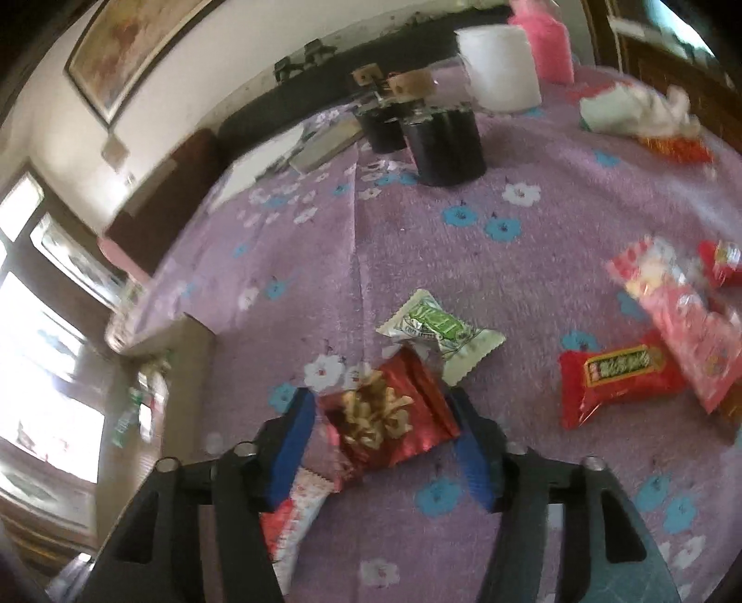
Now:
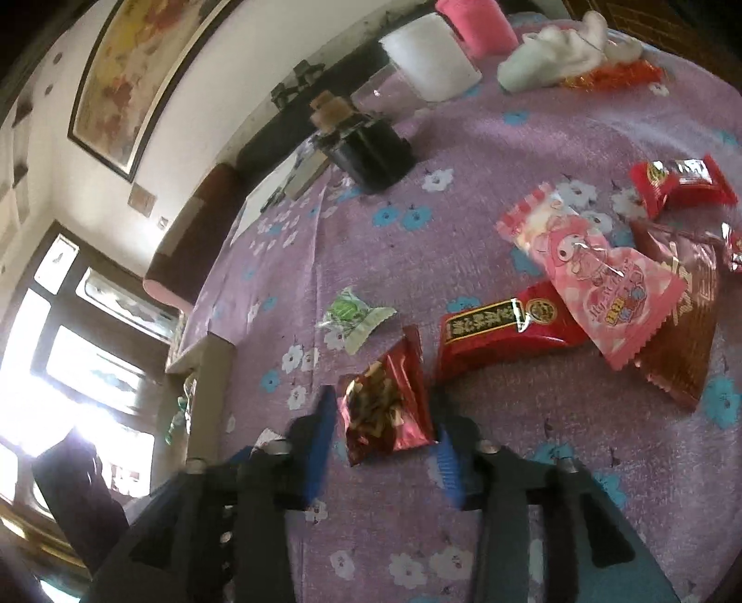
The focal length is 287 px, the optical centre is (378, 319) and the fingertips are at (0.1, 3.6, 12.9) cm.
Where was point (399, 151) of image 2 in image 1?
[476, 149]
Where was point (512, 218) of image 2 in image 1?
[620, 260]
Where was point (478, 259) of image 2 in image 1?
[586, 293]
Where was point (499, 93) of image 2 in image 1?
[573, 125]
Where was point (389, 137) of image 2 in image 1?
[472, 130]
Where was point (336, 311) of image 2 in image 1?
[432, 322]
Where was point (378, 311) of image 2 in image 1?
[485, 335]
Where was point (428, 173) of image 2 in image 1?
[509, 183]
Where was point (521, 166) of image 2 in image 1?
[612, 208]
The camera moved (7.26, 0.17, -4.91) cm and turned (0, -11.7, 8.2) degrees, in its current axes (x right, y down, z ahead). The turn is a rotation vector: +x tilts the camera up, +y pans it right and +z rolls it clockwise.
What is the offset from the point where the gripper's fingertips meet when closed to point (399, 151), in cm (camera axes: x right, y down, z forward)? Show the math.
Same point in image 1: (476, 149)
Lens distortion: too large to triangulate
Estimated depth: about 20.8 cm
Right of the camera: about 1.7 cm
Down from the camera: about -13.9 cm
Offset = (right, down, depth) - fingertips = (1.7, -13.9, 20.8) - (0.1, 3.6, 12.9) = (1.6, -17.5, 7.9) cm
Between the fingers? no
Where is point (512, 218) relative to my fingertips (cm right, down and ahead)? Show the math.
Same point in image 1: (620, 260)
Lens distortion: too large to triangulate
Estimated depth: about 12.8 cm
Right of the camera: about 6.8 cm
Down from the camera: about -5.1 cm
Offset = (right, down, depth) - fingertips = (6.8, -5.1, 12.8) - (0.1, 3.6, 12.9) = (6.7, -8.7, -0.1) cm
Between the fingers? no
